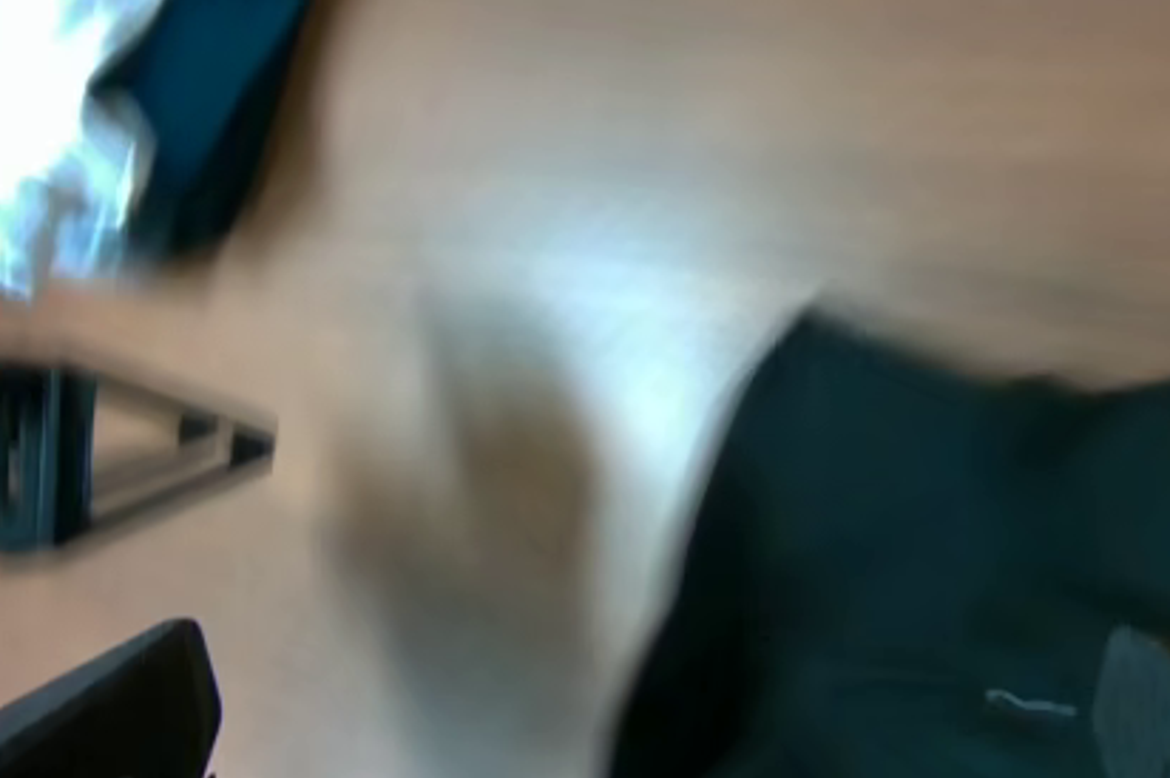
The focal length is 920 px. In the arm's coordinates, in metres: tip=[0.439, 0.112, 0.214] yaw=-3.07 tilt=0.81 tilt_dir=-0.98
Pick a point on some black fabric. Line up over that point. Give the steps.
Black fabric: at (952, 521)
Where the gripper would land: (1010, 602)
Error right in the image ≈ -0.016 m
Error up in the image ≈ 0.024 m
Image right, in the arm's axes = (cos(yaw), sin(yaw)) = (cos(-3.07), sin(-3.07)) = (-0.997, -0.072)
Image up, in the arm's axes = (-sin(yaw), cos(yaw)) = (0.072, -0.997)
Move = error right · image right + error up · image up = -0.016 · (-0.997, -0.072) + 0.024 · (0.072, -0.997) = (0.018, -0.023) m
Goal = tip + move = (0.439, 0.112) + (0.018, -0.023) = (0.457, 0.089) m
Distance to move = √(0.018² + (-0.023)²) = 0.029 m
Lined up before the move (within 0.02 m)? 0.029 ≥ 0.02, so no
